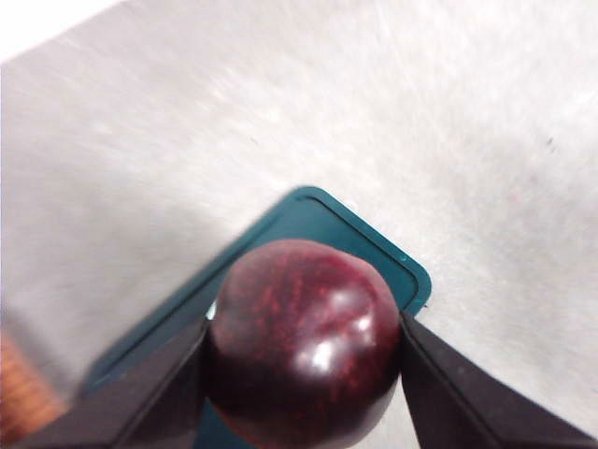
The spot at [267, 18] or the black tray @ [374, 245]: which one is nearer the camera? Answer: The black tray @ [374, 245] is closer to the camera.
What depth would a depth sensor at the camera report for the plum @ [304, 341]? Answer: Looks like 9.5 cm.
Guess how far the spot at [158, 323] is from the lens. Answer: I'd estimate 35.1 cm.
